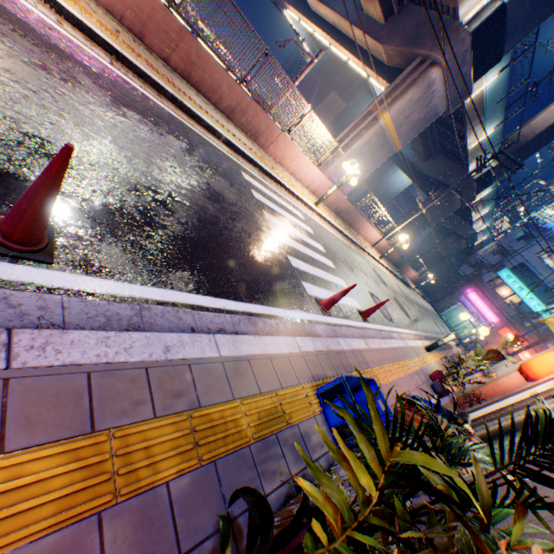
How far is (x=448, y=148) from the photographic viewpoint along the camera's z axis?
2342 cm

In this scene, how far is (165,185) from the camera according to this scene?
3.97 meters

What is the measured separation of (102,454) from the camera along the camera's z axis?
1.39 meters

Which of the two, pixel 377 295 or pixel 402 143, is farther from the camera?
pixel 402 143

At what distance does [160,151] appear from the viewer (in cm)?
452

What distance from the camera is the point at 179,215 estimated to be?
3.75 meters

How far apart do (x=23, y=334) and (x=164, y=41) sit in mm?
8560

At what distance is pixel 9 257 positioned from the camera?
1.84 meters

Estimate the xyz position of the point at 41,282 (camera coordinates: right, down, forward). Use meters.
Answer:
(-1.61, 0.04, 1.90)

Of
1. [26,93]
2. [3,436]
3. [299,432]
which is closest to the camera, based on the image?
[3,436]

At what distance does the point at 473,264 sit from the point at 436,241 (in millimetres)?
22296

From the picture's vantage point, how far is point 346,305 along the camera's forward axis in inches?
283

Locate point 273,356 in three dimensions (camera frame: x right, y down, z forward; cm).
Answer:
(-3, 86, 302)

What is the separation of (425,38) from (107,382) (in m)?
18.1

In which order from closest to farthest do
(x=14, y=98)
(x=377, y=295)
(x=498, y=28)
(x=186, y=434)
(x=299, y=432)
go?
1. (x=186, y=434)
2. (x=299, y=432)
3. (x=14, y=98)
4. (x=377, y=295)
5. (x=498, y=28)

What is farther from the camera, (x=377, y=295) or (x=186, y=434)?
(x=377, y=295)

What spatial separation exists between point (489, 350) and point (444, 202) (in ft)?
68.4

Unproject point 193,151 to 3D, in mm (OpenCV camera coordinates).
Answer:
(-1707, -2556, 5660)

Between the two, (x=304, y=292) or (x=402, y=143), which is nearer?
(x=304, y=292)

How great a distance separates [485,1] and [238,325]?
1776 centimetres

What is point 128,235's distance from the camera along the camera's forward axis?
2.79 metres

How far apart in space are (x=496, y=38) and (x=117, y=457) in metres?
19.8

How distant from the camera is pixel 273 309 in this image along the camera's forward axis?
13.5 ft
